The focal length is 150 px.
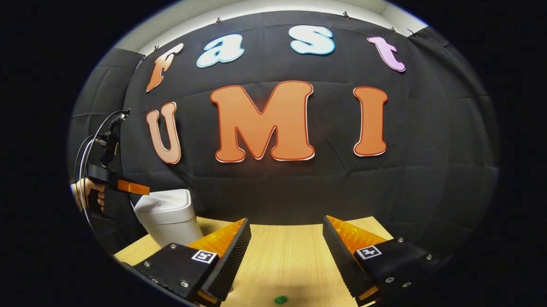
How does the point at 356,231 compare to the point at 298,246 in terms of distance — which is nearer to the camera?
the point at 356,231

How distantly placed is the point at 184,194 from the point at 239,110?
43.2 centimetres

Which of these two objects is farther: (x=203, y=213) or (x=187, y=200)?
(x=203, y=213)

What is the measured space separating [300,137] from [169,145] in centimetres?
64.0

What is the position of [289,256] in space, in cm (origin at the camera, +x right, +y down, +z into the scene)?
(5.6, 47.1, 45.3)

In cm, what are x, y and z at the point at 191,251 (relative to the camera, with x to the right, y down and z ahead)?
(-5.5, 7.2, 6.4)

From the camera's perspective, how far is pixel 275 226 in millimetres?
693

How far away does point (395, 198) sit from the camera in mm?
597

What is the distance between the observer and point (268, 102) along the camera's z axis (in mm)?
530

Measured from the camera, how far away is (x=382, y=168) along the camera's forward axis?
1.851 feet

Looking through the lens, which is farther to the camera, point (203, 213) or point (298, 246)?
point (203, 213)

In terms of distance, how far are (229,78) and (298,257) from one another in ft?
2.892

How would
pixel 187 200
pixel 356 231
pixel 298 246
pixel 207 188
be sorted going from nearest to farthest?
pixel 356 231 < pixel 187 200 < pixel 298 246 < pixel 207 188

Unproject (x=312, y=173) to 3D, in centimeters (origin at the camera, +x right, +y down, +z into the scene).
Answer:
(16.0, 9.5, 59.1)

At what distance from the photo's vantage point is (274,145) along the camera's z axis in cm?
56.8

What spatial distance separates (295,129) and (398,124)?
1.730 ft

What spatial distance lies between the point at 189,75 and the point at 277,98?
1.572 feet

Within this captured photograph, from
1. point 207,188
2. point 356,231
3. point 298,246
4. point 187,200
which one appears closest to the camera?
point 356,231

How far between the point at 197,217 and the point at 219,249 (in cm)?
86.6

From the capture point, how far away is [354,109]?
521 millimetres

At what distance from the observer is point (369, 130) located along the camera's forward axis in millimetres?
530

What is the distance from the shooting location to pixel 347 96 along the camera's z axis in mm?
512

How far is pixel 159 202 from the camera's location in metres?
0.377
